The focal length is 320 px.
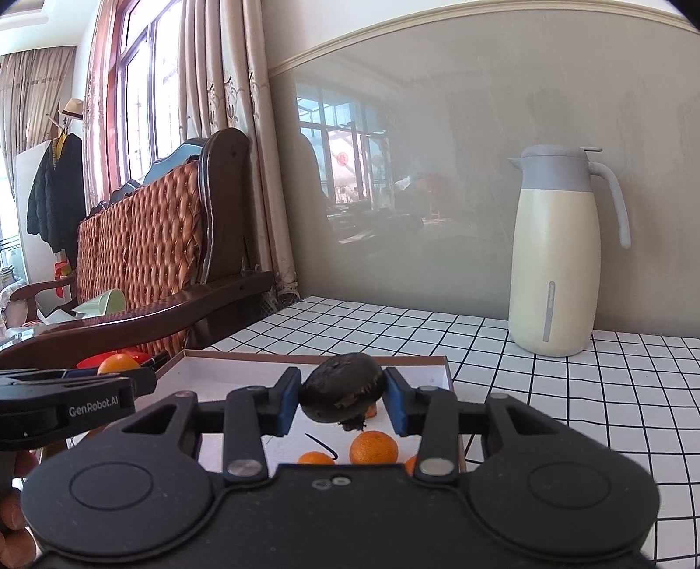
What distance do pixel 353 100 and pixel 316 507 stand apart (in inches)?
25.74

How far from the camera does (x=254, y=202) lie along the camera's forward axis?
683 mm

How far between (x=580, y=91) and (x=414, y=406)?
0.539m

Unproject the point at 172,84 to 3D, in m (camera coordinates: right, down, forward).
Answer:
(-0.755, -0.944, 1.072)

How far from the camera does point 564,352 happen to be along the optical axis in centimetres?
34.5

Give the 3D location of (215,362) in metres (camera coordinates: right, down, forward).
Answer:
(-0.157, 0.081, 0.378)

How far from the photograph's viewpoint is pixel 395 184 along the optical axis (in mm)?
563

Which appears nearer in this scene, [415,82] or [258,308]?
[415,82]

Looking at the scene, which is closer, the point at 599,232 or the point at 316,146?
the point at 599,232

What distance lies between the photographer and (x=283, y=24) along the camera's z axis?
57.9 cm

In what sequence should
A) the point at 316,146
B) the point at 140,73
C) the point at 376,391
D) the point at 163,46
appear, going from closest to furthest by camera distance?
the point at 376,391 → the point at 316,146 → the point at 163,46 → the point at 140,73

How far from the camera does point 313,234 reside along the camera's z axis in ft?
2.300

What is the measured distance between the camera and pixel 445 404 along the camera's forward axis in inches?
3.33

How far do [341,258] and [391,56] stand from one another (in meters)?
0.423

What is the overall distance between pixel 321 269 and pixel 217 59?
60.4 centimetres

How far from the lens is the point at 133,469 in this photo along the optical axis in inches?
1.88

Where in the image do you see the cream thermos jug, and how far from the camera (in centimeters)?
[556,272], 32.7 centimeters

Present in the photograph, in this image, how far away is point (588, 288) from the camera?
0.321 m
